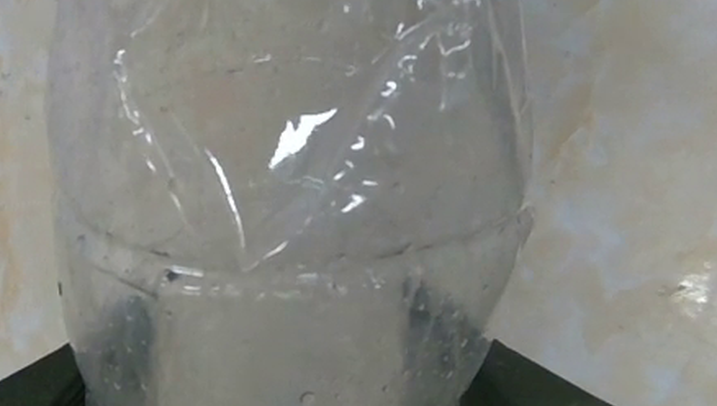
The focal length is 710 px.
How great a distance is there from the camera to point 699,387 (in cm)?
18.1

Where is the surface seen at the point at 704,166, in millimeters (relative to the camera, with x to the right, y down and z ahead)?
(83, -9, 181)

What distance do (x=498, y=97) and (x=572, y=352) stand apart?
71 millimetres

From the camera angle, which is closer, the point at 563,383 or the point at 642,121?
the point at 563,383

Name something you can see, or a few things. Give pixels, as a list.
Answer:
- clear bottle [290,195]

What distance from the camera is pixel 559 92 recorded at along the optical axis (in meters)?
0.19

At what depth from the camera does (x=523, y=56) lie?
196 millimetres

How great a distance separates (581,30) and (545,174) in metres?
0.04

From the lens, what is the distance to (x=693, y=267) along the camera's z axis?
7.14 inches

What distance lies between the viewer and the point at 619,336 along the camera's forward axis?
0.613ft

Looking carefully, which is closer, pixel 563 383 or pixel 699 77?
pixel 563 383

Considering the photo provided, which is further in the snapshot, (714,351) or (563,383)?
(714,351)

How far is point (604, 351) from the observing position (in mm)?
188

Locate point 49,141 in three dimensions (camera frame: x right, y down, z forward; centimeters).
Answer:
(-11.3, -2.2, 24.8)

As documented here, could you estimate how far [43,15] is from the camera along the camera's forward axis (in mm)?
249

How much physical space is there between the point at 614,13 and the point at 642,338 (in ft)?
0.27

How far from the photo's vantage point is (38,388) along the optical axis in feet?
0.29

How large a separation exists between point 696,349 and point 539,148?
0.205 feet
